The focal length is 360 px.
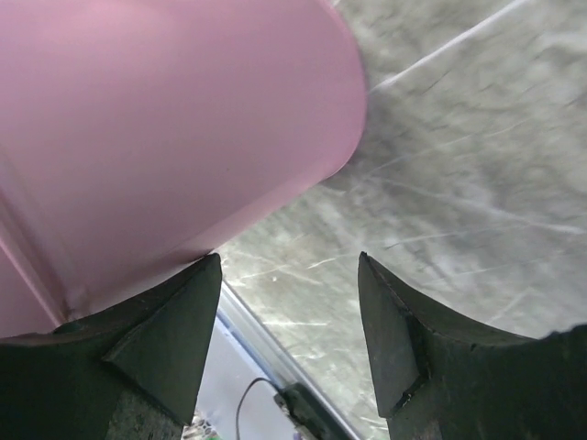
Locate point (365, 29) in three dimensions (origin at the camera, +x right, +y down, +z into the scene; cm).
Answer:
(2.7, -7.9, 15.0)

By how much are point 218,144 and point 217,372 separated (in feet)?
1.551

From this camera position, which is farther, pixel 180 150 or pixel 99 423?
pixel 180 150

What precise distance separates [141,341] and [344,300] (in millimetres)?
183

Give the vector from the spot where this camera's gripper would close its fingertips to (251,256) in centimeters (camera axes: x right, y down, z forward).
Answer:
(-3.5, 1.3, 14.9)

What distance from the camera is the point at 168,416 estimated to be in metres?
0.092

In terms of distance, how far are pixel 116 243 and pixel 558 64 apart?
0.147 m

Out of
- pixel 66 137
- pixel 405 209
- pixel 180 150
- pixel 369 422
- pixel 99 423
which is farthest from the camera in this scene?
pixel 369 422

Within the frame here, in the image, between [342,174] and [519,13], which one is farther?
[342,174]

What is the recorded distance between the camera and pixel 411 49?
0.466ft

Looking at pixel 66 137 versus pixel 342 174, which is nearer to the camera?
pixel 66 137

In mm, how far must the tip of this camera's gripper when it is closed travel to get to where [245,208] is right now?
29

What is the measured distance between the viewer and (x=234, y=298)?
36.0cm

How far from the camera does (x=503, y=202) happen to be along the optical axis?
146 millimetres

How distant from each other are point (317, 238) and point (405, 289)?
131mm

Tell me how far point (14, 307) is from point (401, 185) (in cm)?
15.2

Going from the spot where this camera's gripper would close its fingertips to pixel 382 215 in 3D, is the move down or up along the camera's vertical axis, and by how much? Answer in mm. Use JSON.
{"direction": "up", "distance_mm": 20}

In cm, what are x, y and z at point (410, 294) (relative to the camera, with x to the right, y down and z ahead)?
(3.0, 2.1, 9.9)

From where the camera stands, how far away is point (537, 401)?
0.040 meters

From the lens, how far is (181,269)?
5.14 inches

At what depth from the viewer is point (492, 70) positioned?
0.127 m

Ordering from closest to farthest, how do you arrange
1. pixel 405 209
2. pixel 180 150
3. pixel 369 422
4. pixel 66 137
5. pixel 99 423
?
pixel 99 423 → pixel 66 137 → pixel 180 150 → pixel 405 209 → pixel 369 422

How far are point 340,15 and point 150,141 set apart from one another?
10.1 centimetres

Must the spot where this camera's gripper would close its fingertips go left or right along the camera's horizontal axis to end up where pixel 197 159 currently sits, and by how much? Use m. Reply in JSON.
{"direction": "left", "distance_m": 0.028}

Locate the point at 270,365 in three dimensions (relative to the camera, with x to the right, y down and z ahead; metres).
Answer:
(-0.032, 0.156, 0.381)

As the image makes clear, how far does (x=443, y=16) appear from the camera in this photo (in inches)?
5.09

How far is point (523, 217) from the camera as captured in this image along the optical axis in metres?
0.144
